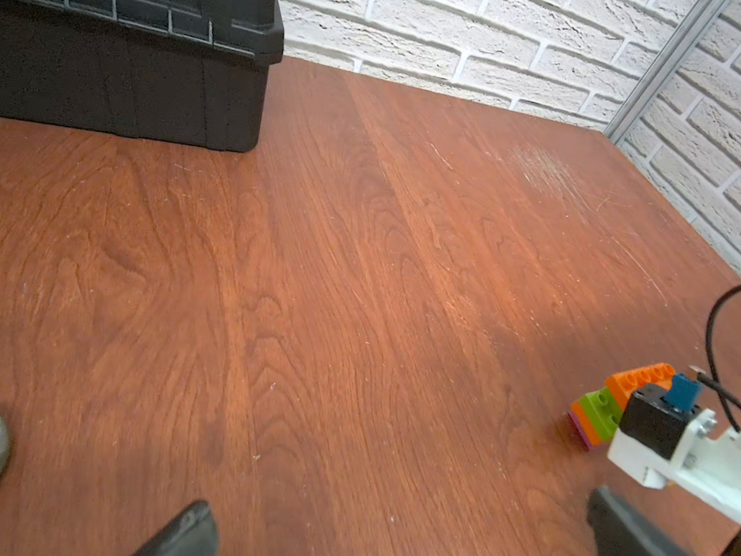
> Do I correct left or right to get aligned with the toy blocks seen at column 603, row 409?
Right, no doubt.
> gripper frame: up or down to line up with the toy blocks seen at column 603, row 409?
Go down.
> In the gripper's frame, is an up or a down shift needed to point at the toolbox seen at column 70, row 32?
Move the gripper up.
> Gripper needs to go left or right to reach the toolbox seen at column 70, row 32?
Left, no doubt.
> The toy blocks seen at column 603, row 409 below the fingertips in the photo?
No.
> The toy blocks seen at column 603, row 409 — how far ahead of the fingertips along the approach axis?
16.1 centimetres forward.
